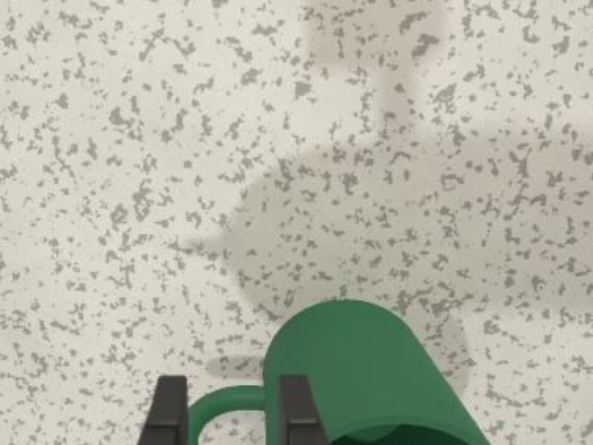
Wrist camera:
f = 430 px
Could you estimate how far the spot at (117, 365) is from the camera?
21.3 cm

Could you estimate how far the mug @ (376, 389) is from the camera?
15.4 cm

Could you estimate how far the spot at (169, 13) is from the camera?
16.8 cm

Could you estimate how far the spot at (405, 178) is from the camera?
20.1 cm

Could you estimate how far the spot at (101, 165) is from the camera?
18.3 cm

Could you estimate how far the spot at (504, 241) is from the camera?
21.4 cm

